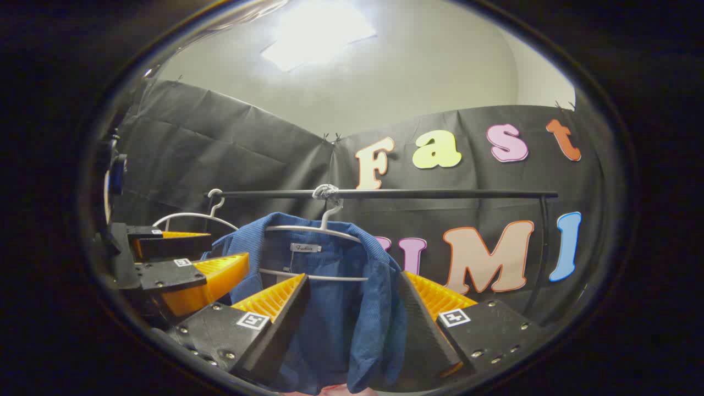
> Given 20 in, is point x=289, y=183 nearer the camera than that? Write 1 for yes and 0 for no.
0
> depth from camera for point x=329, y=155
106.7 cm
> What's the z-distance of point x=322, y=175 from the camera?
99.4 cm
